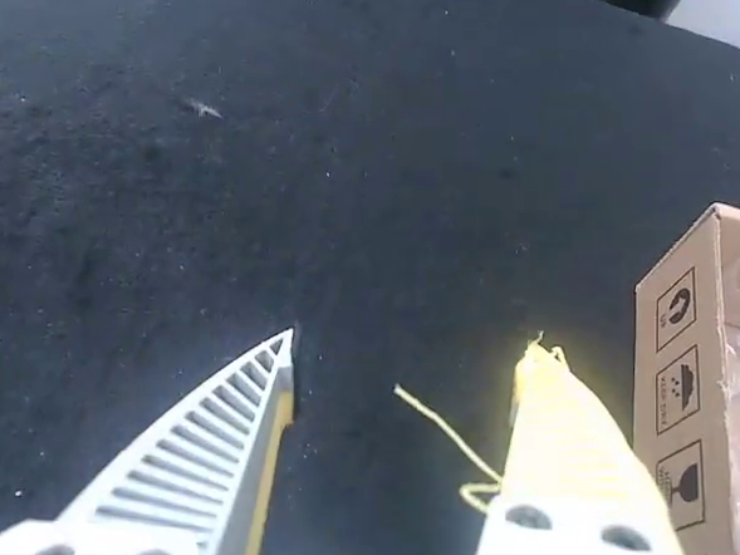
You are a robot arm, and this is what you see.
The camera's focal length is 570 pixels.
How far into the scene is point <445, 251>, counting from the camera?
A. 13.6 inches
B. 20.2 inches
C. 9.2 inches
C.
So how far away from us is point <195, 186> in this picture?
A. 9.2 inches
B. 5.2 inches
C. 3.0 inches
D. 16.0 inches
A.
Say which is nearer to the lens: point <342, 327> or point <264, 407>.
A. point <264, 407>
B. point <342, 327>
A.
Depth to point <572, 314>, please.
A. 4.4 inches
B. 2.2 inches
C. 8.8 inches
C.
How far into the scene is point <62, 446>, counting from the camera?
A. 14.3 inches
B. 6.7 inches
B.
I want to know how far point <117, 300> is from the camera.
A. 7.9 inches
B. 4.2 inches
A.
